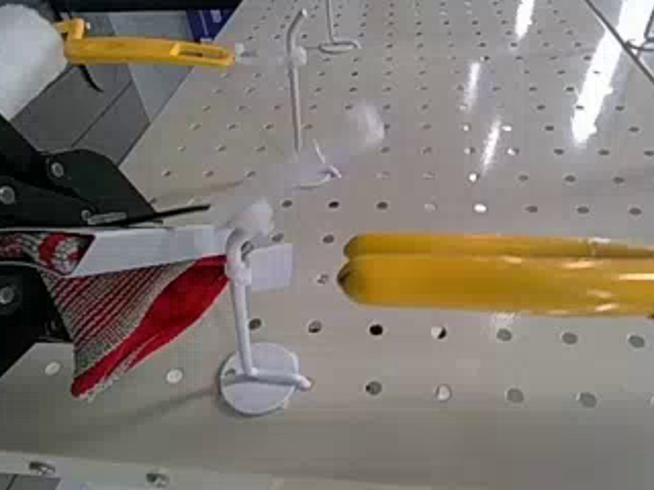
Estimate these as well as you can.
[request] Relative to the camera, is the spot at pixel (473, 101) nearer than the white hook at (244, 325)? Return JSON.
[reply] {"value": false}
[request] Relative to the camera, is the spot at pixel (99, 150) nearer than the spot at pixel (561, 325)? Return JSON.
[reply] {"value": false}
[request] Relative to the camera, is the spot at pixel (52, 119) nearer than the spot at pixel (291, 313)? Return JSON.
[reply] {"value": false}
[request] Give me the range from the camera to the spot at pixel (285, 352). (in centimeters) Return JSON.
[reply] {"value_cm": 20}
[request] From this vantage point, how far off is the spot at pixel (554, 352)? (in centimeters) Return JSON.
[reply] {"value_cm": 19}
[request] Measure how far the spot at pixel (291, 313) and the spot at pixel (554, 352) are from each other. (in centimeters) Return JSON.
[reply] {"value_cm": 12}
